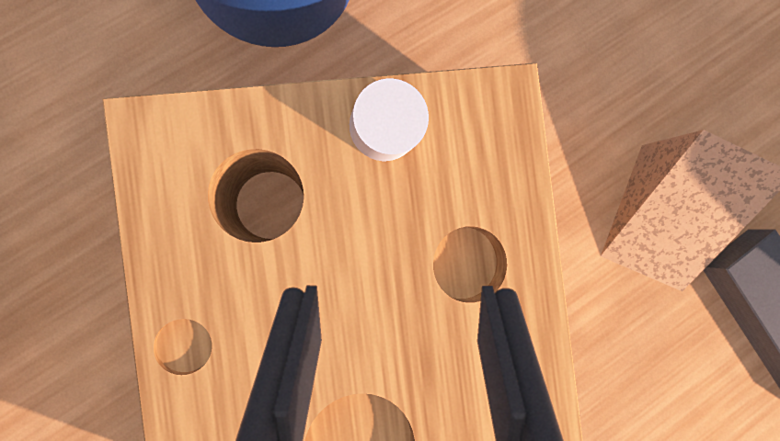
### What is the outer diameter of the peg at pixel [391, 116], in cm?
around 2 centimeters

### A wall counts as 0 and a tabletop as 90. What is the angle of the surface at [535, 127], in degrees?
around 90°

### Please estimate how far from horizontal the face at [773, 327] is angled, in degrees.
around 1°

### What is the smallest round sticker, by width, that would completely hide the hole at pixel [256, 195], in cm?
around 3 centimeters

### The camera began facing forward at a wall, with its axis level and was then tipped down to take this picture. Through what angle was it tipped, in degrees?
around 81°

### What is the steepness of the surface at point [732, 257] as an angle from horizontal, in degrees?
around 88°

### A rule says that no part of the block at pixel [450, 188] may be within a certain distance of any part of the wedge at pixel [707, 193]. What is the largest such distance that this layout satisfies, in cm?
around 5 centimeters

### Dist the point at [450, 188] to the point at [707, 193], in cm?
around 13 centimeters

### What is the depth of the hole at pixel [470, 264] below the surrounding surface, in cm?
around 1 centimeter

